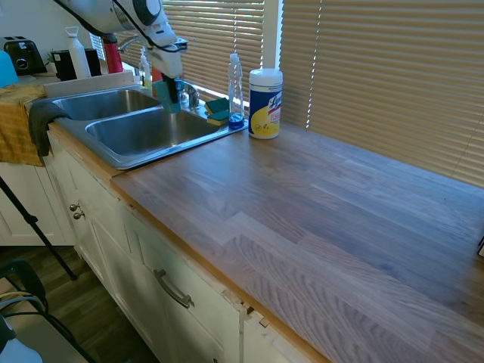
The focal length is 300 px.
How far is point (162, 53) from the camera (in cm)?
74.5
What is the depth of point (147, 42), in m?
0.77
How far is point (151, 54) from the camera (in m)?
0.85
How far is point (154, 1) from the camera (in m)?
0.68
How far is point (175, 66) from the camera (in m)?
0.77
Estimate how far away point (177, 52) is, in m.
0.76
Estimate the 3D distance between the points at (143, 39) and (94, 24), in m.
0.12
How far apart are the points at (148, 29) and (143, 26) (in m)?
0.07
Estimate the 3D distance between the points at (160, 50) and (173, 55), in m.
0.03
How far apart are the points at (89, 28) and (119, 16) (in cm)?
8.6
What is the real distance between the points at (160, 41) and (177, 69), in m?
0.07
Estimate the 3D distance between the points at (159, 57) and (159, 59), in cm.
0.6
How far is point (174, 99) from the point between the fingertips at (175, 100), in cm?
1.2
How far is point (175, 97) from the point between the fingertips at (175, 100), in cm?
1.6
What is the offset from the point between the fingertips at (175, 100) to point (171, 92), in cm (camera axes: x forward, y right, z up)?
-3.1, -0.4, 1.4
